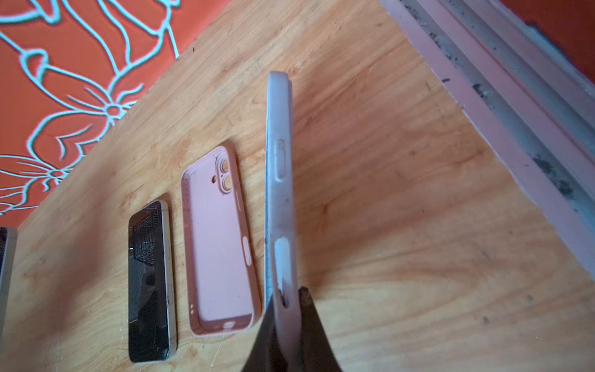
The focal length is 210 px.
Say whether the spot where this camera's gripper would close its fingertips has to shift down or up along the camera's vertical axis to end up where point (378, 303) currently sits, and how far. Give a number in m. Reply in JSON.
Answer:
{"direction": "down", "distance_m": 0.020}

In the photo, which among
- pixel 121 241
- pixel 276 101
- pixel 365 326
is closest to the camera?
pixel 276 101

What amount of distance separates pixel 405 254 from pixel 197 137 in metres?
0.229

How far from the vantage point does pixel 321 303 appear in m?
0.141

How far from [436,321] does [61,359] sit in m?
0.469

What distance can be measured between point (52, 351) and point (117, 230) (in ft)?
0.686

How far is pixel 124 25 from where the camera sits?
278mm

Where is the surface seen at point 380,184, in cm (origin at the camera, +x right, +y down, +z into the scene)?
(5.9, 0.3, 13.7)

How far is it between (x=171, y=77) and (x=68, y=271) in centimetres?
33.8

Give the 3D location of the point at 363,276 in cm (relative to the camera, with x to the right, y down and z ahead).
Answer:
(4.6, 5.7, 13.2)

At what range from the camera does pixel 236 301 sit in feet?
0.558

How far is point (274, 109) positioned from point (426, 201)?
4.01 inches

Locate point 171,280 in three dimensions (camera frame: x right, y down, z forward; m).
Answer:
(-0.120, 0.095, 0.211)

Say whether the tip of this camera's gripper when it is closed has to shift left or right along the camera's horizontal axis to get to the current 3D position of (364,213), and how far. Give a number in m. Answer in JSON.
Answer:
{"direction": "right", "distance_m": 0.050}

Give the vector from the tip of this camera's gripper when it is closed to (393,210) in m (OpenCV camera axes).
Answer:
(0.066, -0.033, 0.036)

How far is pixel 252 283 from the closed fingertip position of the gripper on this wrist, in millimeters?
80

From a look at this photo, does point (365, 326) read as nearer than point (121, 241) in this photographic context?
Yes

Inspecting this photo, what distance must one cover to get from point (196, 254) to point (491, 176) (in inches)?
8.98

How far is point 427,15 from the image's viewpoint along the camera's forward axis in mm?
162

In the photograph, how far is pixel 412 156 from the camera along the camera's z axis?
131mm

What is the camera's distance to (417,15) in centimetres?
16.6

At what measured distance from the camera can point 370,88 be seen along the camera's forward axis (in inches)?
5.99

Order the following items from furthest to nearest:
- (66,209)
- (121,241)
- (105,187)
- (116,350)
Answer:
1. (66,209)
2. (105,187)
3. (121,241)
4. (116,350)

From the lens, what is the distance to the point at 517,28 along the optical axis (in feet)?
0.477

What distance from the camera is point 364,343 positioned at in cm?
12.5

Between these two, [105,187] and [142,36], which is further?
[105,187]
